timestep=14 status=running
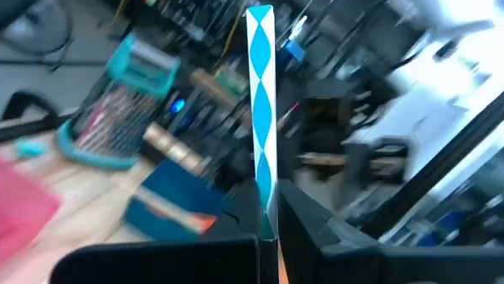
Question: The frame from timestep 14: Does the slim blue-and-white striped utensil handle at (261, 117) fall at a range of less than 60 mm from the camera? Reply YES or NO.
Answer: NO

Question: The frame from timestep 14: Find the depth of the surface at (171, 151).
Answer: 798 mm

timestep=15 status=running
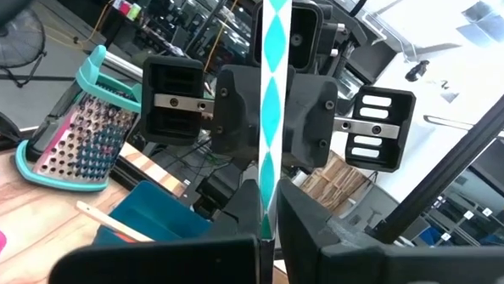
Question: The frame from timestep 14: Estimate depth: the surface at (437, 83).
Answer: 4068 mm

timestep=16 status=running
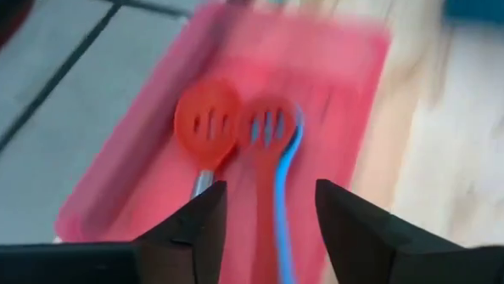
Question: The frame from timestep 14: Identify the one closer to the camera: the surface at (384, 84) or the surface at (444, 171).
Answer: the surface at (384, 84)

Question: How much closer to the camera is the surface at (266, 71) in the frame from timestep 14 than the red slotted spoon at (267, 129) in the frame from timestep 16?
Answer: 147 mm

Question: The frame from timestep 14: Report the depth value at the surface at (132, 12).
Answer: 4094 mm

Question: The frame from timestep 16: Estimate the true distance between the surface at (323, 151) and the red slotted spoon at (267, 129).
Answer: 58 mm

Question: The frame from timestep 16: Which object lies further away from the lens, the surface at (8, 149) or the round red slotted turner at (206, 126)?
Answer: the surface at (8, 149)

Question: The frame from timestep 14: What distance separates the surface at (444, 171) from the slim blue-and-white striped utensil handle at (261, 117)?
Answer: 664 mm

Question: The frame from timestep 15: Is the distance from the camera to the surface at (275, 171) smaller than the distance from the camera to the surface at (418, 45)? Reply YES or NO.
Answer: YES

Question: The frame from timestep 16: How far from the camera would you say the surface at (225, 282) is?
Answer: 218 mm

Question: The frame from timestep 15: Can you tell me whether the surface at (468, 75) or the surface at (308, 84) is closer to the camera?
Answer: the surface at (308, 84)

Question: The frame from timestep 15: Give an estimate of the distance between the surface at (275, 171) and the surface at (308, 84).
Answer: 92 mm

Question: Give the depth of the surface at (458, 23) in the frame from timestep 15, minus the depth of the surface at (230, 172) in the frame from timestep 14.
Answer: 1906 mm

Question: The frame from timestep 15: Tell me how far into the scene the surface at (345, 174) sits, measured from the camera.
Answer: 4634 mm

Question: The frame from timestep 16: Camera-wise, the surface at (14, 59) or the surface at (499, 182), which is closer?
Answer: the surface at (499, 182)

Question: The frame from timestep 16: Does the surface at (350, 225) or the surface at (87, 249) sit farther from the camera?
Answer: the surface at (350, 225)

